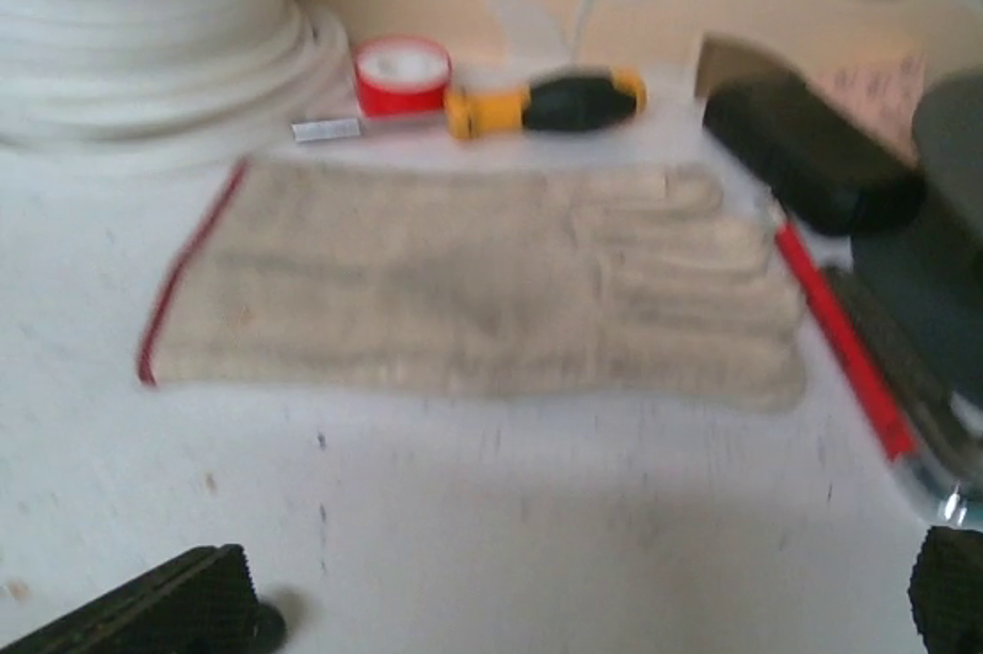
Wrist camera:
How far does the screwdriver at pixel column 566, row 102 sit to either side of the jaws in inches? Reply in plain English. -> Approximately 0.2 inches to the left.
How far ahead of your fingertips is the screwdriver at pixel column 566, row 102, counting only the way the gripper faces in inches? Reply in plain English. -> 12.0 inches from the fingertips.
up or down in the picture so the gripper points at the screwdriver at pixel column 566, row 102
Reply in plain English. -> Go up.
